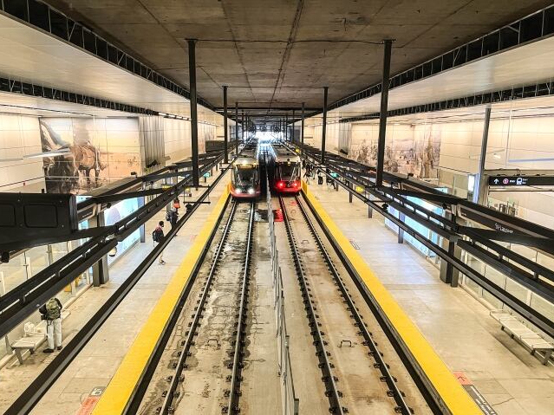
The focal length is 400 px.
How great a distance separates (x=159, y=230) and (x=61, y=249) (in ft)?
10.0

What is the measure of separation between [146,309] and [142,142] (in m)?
13.1

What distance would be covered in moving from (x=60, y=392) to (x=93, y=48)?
238 inches

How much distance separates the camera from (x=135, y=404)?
271 inches

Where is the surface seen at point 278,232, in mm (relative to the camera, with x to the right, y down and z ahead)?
(72, 1147, 18246)

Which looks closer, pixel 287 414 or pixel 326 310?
pixel 287 414

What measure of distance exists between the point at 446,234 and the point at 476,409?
3348mm

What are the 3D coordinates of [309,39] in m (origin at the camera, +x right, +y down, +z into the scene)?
(0.57, -2.99, 7.15)

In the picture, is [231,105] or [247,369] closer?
[247,369]

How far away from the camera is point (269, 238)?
17.4 m

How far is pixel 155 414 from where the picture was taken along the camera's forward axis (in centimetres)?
672

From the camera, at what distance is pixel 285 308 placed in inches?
427

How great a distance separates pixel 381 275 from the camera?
42.5ft

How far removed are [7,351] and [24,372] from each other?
0.96m

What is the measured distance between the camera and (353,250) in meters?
15.1

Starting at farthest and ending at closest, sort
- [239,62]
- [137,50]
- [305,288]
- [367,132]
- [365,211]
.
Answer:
[367,132] > [365,211] > [305,288] > [239,62] > [137,50]

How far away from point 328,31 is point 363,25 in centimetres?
62

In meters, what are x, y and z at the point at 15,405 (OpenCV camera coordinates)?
(-1.71, 1.29, 2.56)

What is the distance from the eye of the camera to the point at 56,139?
63.0 ft

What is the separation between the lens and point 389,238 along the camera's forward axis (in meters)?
17.0

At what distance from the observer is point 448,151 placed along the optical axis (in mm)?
23278

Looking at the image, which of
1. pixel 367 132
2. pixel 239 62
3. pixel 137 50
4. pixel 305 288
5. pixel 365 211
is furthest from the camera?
pixel 367 132
